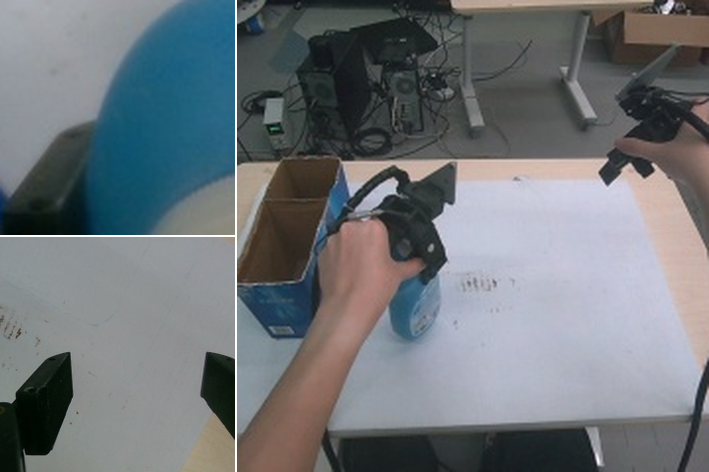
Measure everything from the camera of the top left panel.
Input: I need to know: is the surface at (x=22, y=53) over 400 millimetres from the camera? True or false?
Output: False.
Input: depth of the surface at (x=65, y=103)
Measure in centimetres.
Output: Depth: 27 centimetres.
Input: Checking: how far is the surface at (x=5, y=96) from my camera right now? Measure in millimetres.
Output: Its depth is about 274 millimetres.
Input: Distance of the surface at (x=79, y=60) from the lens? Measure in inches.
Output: 10 inches.
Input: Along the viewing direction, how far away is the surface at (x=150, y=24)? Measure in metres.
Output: That's 0.25 metres.
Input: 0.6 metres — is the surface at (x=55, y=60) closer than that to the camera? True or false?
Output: True.
